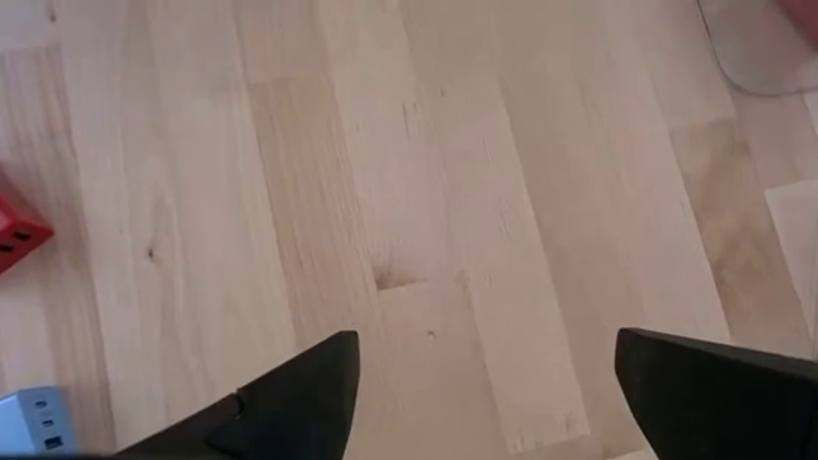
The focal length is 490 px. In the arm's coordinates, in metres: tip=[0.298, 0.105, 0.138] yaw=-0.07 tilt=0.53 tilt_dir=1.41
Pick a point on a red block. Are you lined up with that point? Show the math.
Red block: pixel (9, 231)
Spot straight below the gripper: (452, 353)
Offset right in the picture ≈ -0.213 m
Offset up in the picture ≈ 0.055 m
Picture right, in the arm's axes = (cos(yaw), sin(yaw)) = (cos(-0.07), sin(-0.07)) = (0.998, -0.070)
Picture up, in the arm's axes = (-sin(yaw), cos(yaw)) = (0.070, 0.998)
Move = offset right × picture right + offset up × picture up = -0.213 × (0.998, -0.070) + 0.055 × (0.070, 0.998) = (-0.209, 0.070) m
New position = tip + move = (0.298, 0.105) + (-0.209, 0.070) = (0.089, 0.175) m
Distance to move = √((-0.209)² + 0.070²) = 0.220 m
Lined up (within 0.02 m)? 0.220 ≥ 0.02, so no
